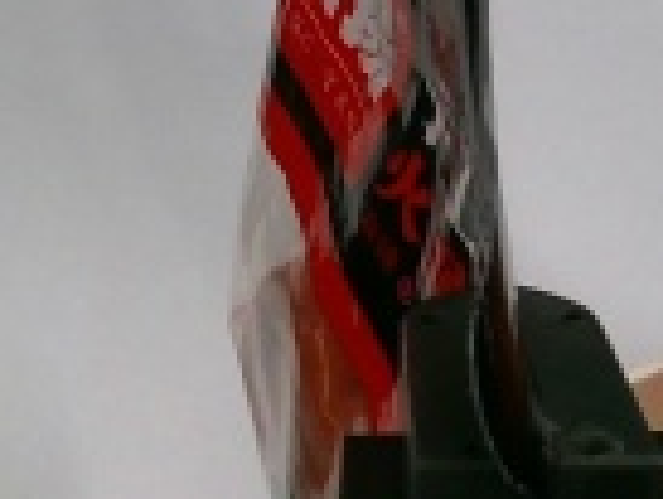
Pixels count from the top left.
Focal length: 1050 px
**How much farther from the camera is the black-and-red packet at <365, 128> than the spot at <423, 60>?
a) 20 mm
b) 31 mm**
a)

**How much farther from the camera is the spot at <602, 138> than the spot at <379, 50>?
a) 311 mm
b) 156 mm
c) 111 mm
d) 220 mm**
a)

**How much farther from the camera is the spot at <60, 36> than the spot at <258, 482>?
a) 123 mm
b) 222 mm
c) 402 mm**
a)

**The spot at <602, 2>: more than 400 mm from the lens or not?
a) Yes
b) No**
a)

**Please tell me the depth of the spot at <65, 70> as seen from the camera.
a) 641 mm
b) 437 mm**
b)

